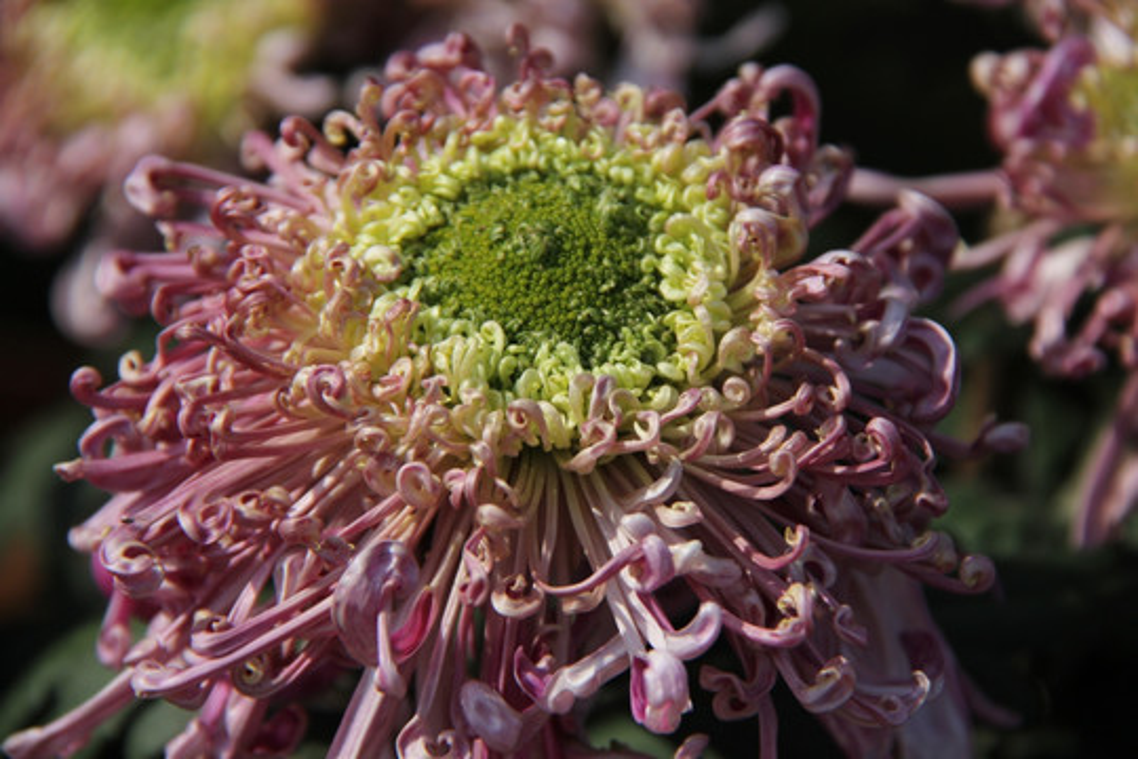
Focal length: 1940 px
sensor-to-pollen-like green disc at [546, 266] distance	0.190 m
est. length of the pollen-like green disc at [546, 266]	0.027 m
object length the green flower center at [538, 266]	0.046 m
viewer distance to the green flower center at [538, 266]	0.190 m
